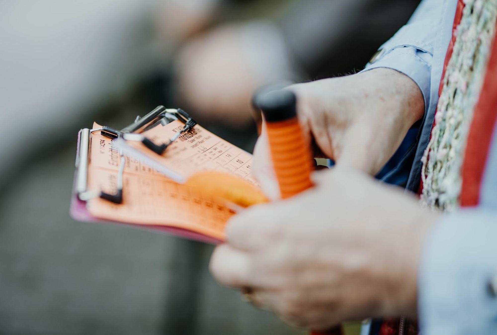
How much is the distance from the clipboard spring clip at [126, 135] to the orange paper form at [159, 188]? 42 millimeters
I need the length of the clipboard spring clip at [126, 135]. 91 millimeters
